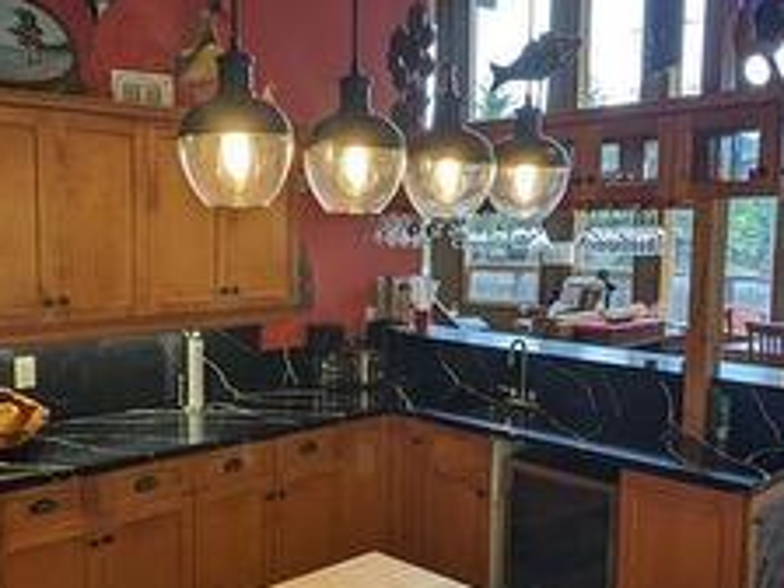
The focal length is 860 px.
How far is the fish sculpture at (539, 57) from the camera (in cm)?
209.4
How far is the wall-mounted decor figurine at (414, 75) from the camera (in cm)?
218.2
